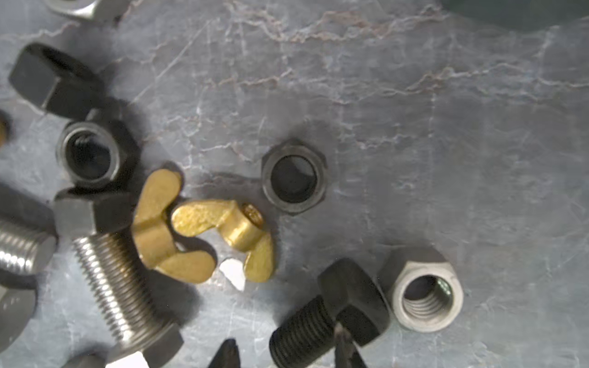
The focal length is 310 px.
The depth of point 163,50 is 10 cm.
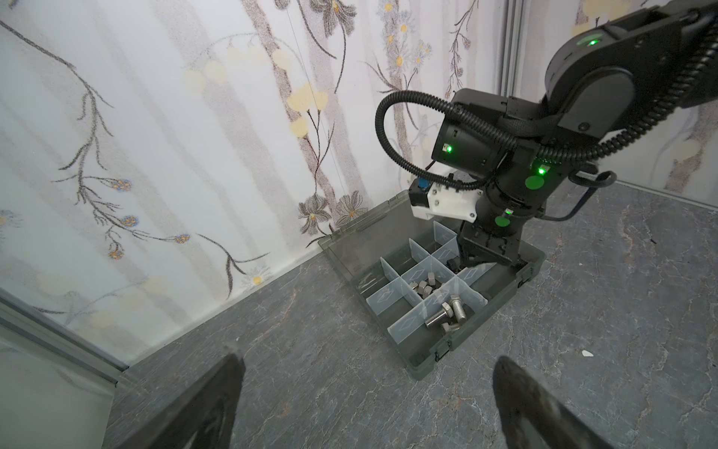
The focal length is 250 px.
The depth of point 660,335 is 35 cm.
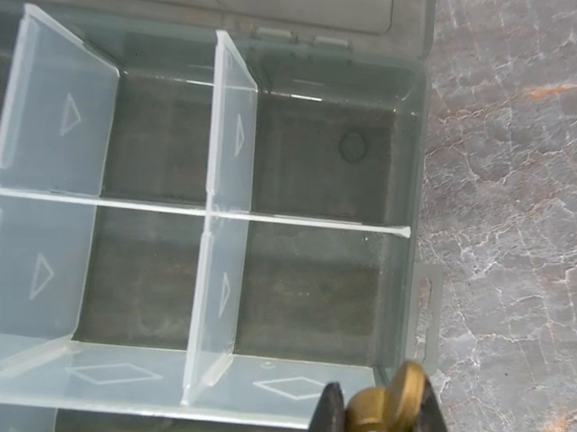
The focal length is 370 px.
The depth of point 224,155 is 15 cm.
